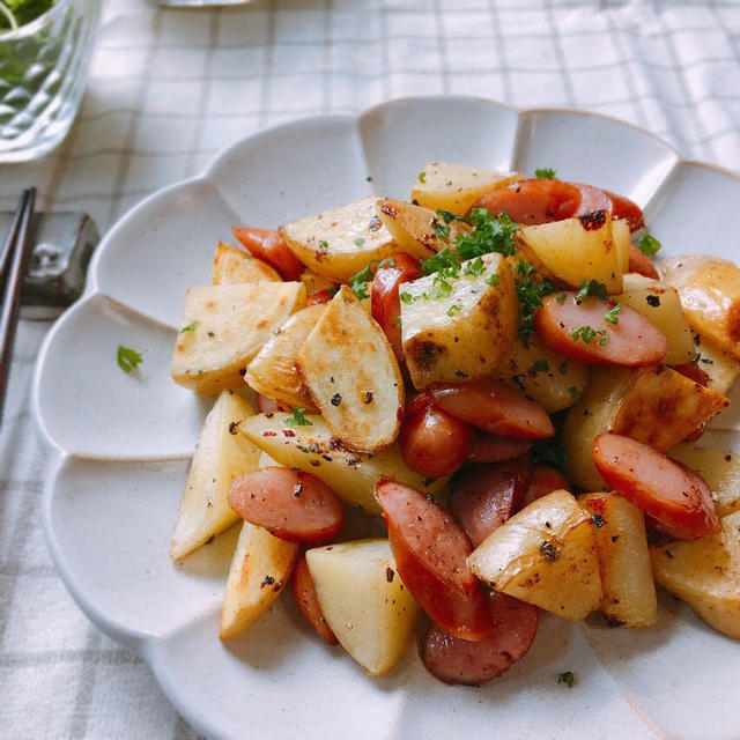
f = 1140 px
(1) How much jaw opening does the browned potato piece at (353, 375) require, in inches? Round it.
Solution: 1 inch.
(2) Report the longest visible dimension of the roasted potato wedge at (332, 458).
1: 1 inch
2: 2 inches
3: 6 inches
4: 3 inches
Solution: 2
(3) How long would a straight line from the browned potato piece at (353, 375) to the red sausage slice at (434, 560) be?
1: 2 inches
2: 1 inch
Solution: 1
